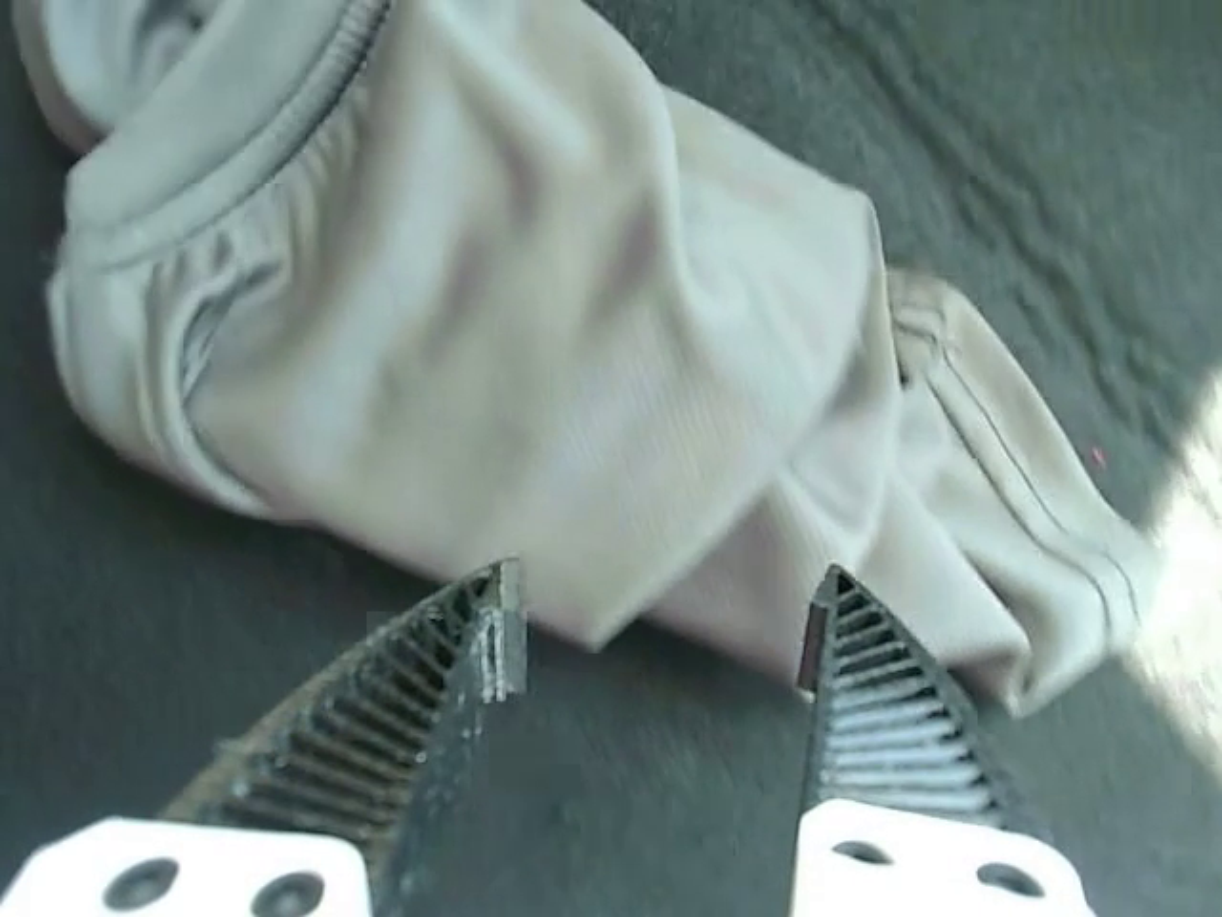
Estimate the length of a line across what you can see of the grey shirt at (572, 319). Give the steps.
Physical size ≈ 23.4 cm
Edges: (48, 119), (1142, 537)
Apparent size = √((1142 − 48)² + (537 − 119)²) = 1171 px
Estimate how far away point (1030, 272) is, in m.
0.188
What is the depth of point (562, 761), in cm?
17.5
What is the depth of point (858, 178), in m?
0.191
